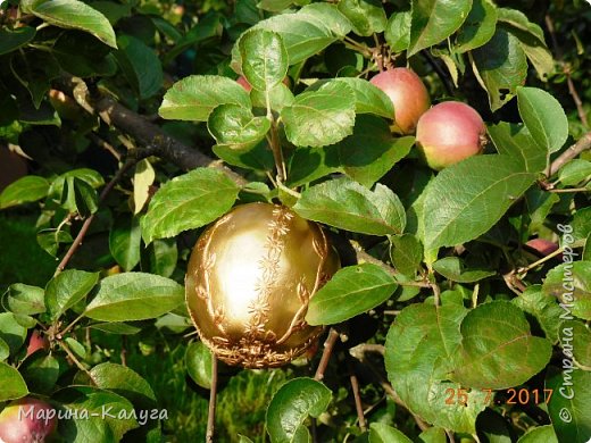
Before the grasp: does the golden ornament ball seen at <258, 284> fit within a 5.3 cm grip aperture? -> no
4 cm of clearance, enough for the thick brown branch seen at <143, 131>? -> yes
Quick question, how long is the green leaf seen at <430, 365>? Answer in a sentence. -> I'd put the green leaf seen at <430, 365> at 7.9 cm.
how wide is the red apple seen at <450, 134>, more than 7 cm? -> no
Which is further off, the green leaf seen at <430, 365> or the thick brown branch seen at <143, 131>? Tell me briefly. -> The thick brown branch, I'd say.
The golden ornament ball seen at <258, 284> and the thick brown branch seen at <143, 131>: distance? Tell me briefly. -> Just about 27.3 cm.
